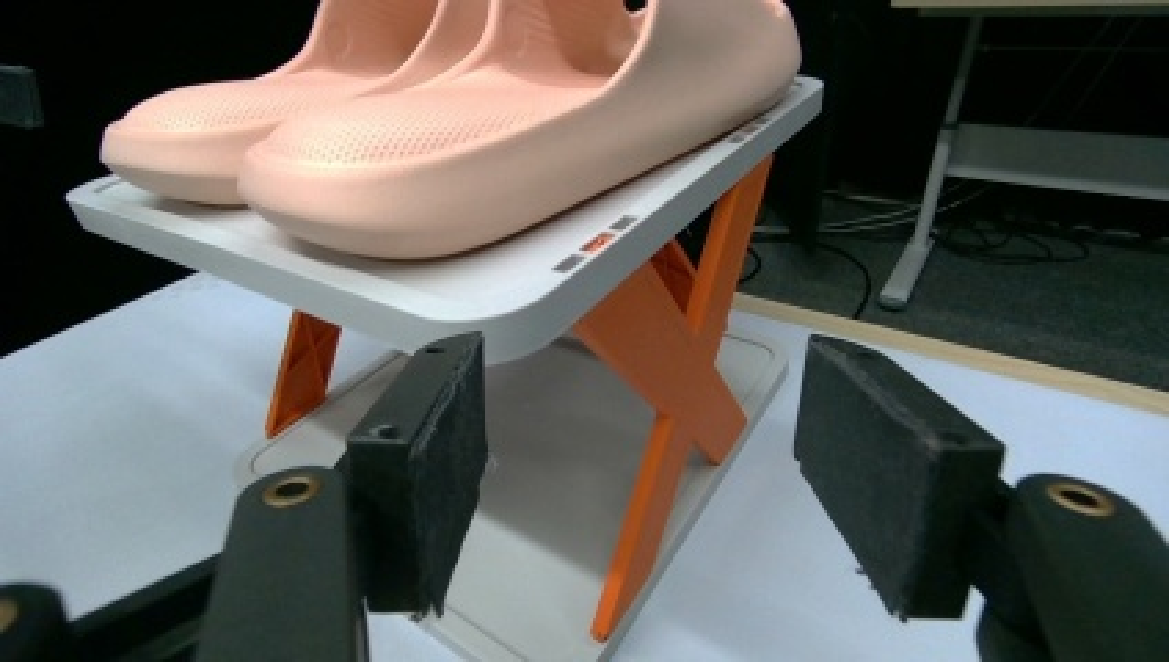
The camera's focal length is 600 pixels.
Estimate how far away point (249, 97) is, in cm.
21.2
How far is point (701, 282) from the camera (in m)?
0.23
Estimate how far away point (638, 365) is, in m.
0.19
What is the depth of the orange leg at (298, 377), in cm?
36.5
